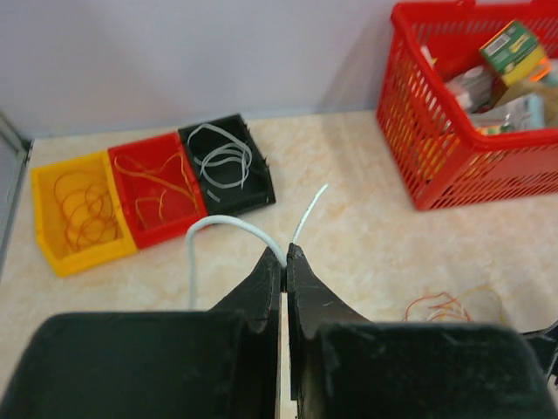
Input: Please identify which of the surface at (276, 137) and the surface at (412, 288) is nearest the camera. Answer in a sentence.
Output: The surface at (412, 288) is nearer the lens.
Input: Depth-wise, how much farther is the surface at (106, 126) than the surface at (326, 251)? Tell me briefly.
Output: by 11.1 centimetres
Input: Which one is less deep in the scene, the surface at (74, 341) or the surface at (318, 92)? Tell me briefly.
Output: The surface at (74, 341).
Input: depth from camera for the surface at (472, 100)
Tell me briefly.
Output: About 70.3 centimetres.
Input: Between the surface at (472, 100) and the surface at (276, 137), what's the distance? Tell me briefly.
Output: 41.5 centimetres
